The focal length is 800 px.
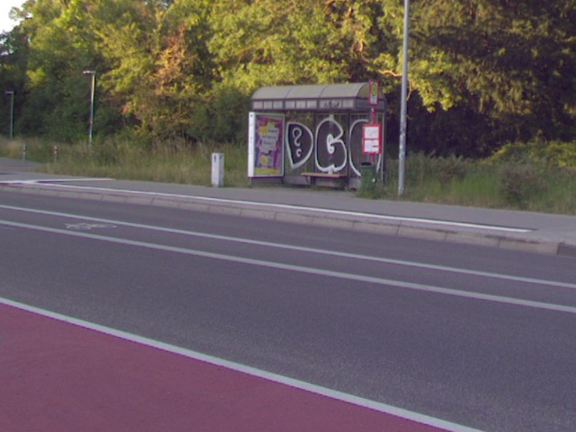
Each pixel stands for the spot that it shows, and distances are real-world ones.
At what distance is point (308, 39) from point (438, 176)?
54.8 ft

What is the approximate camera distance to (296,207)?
17254 mm

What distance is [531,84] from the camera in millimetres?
43343

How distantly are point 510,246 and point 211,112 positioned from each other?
28004 millimetres

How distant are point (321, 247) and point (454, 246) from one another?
2180 millimetres

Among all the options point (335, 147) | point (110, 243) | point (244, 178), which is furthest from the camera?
point (244, 178)

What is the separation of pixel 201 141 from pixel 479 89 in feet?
52.3

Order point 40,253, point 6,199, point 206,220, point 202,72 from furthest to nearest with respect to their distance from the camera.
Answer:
point 202,72
point 6,199
point 206,220
point 40,253

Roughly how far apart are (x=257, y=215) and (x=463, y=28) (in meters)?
29.6

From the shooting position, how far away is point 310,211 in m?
16.4

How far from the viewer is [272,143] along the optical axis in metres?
24.2

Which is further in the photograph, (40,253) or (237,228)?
(237,228)

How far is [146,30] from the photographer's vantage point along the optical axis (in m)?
40.0

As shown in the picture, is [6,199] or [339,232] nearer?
[339,232]

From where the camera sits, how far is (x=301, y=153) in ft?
79.5

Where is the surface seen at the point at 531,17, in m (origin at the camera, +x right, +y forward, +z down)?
(14.30, 45.28, -11.23)

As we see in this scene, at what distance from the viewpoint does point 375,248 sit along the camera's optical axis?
12124 mm

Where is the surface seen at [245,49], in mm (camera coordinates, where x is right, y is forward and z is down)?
(-2004, 38118, -7766)

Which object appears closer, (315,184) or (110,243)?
(110,243)

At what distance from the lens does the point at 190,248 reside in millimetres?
11705

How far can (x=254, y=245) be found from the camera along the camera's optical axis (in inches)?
477

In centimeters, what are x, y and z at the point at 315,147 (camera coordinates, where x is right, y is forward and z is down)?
(85, 2379, -196)

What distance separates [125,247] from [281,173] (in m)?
13.3
